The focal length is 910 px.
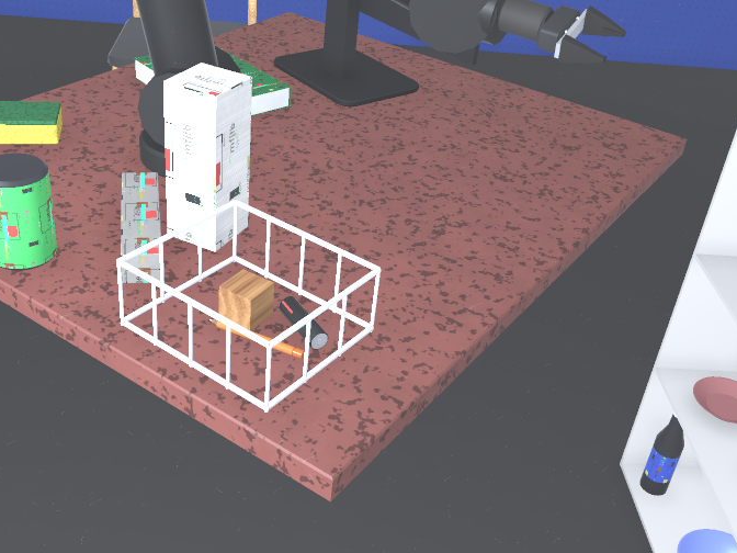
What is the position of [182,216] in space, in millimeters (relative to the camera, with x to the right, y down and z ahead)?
(-217, -70, 1057)

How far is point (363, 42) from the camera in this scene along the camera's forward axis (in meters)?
1.714

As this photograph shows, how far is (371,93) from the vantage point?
1.482m

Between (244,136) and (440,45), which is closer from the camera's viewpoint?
(244,136)

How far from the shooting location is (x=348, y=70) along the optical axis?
152.0cm

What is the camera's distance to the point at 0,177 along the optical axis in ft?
3.077

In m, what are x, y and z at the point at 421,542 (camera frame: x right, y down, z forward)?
(0.109, 0.548, 1.881)

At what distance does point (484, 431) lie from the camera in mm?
2180

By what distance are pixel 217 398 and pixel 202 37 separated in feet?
1.667

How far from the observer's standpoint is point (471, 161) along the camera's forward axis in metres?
1.329

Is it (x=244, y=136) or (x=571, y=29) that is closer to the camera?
(x=244, y=136)

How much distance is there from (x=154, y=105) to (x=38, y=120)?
19.0 cm

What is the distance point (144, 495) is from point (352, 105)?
0.971 metres

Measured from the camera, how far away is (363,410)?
85.9 centimetres

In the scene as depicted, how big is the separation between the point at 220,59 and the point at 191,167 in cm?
24.9

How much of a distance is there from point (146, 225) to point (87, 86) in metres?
0.504

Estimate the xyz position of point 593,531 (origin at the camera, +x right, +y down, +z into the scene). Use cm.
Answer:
(48.0, 54.3, 195.4)

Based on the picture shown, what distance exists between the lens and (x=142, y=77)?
1453 mm

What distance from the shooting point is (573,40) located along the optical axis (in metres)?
1.080

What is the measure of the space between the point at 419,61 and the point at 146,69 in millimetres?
499
